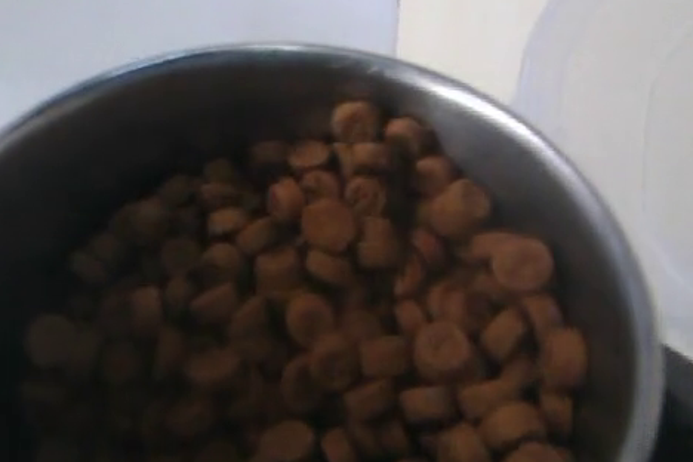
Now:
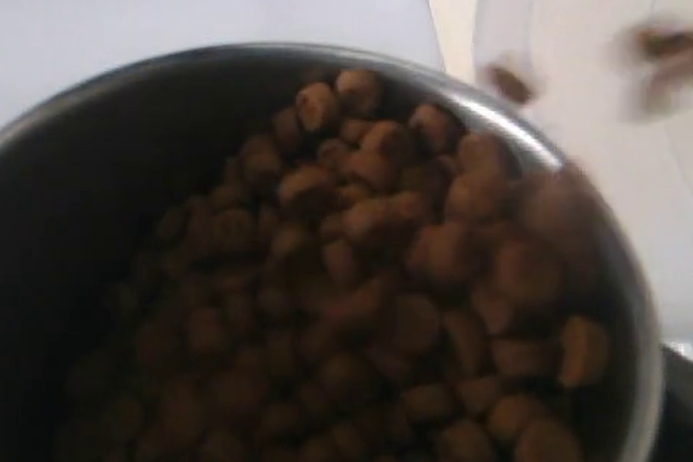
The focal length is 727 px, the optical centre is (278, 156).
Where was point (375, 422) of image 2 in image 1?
on the gripper
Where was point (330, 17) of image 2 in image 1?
out of view
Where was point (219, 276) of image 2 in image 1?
moved
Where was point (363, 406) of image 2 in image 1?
on the gripper
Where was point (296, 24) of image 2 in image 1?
out of view
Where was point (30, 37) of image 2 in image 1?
out of view
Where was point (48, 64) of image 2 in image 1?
out of view
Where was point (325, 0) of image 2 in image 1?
out of view
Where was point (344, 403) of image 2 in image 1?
on the gripper
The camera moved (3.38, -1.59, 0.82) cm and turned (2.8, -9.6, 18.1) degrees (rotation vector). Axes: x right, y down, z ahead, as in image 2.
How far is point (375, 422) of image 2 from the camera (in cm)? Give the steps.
Same point in image 1: it moves with the camera, so can't triangulate
Estimated depth ≈ 7.4 cm
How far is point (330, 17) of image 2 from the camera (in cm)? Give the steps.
Same point in image 1: out of view, so can't triangulate
Estimated depth ≈ 47.4 cm
